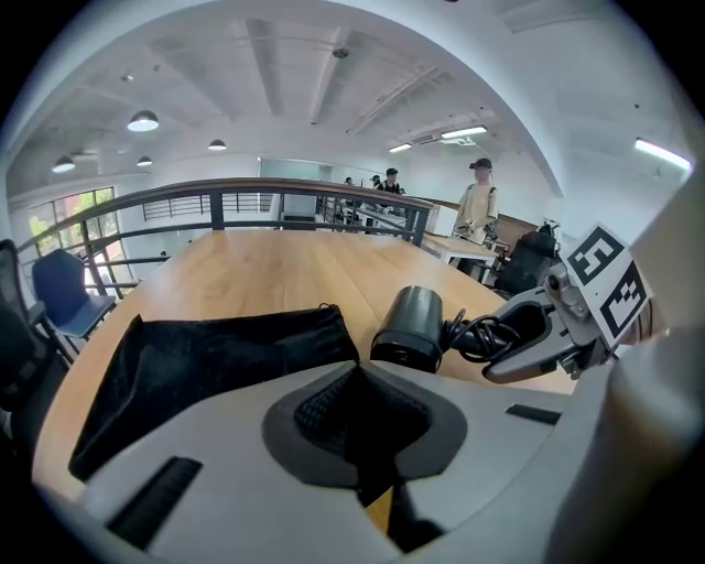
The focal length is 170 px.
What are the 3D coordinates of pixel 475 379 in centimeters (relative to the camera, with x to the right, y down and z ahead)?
(17.2, 14.2, 18.3)

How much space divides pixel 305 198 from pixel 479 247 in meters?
5.82

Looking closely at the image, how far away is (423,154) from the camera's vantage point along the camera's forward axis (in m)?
4.61

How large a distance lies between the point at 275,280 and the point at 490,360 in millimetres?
382

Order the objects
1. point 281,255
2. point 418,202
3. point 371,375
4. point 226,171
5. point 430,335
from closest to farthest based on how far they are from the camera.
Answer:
1. point 371,375
2. point 430,335
3. point 281,255
4. point 418,202
5. point 226,171

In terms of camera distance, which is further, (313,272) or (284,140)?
(284,140)

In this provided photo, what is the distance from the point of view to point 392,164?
5346 millimetres

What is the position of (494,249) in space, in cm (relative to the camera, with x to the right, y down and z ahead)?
(311.3, -66.7, 301.4)

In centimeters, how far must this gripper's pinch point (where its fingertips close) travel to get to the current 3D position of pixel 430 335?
6.6

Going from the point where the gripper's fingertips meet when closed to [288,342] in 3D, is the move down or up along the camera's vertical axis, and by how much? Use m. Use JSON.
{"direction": "down", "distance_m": 0.027}

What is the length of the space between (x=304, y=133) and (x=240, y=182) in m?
5.61

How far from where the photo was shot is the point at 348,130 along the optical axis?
4.47 metres

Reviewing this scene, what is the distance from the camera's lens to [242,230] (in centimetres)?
64.7

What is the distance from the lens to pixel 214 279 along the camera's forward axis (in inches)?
11.94

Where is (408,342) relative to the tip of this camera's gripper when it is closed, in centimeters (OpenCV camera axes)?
(3.7, -0.2, 1.9)

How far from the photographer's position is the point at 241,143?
147.22 inches

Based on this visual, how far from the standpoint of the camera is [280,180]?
2.317 ft

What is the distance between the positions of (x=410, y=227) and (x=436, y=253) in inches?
11.04

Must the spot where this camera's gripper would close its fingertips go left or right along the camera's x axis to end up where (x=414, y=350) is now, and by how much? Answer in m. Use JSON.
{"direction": "right", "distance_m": 0.042}

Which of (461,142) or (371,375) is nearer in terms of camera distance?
(371,375)

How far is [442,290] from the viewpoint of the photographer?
41.5 centimetres

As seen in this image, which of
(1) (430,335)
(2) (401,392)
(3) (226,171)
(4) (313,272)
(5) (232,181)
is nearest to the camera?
(2) (401,392)

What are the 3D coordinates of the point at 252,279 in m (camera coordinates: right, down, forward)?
(-0.218, -0.001, 0.330)

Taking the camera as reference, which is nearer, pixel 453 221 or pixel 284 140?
pixel 453 221

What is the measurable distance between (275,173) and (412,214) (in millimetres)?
5785

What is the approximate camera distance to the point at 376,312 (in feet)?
0.97

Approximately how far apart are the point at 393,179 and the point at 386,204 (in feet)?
6.99
